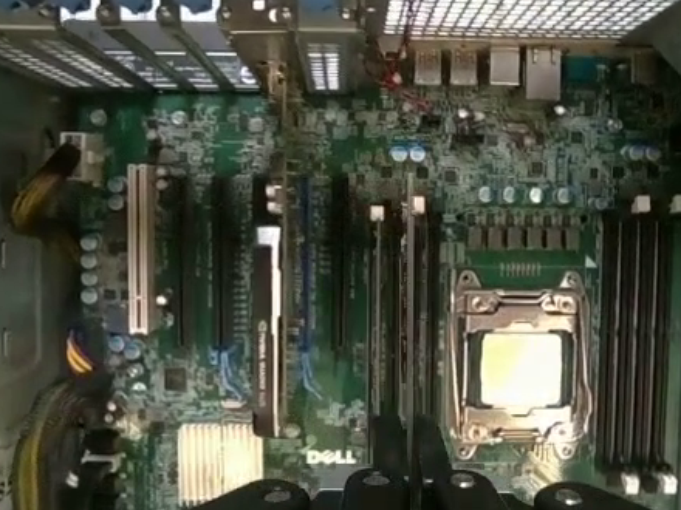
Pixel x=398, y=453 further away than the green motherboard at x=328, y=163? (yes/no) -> No.
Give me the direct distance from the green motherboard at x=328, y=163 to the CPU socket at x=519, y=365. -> 14.6 cm.
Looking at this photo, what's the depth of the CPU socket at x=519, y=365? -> 31.8 cm.
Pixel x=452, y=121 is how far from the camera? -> 31.6 cm.
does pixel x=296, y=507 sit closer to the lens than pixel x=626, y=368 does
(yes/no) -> Yes.
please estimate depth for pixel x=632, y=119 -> 31.7 cm.
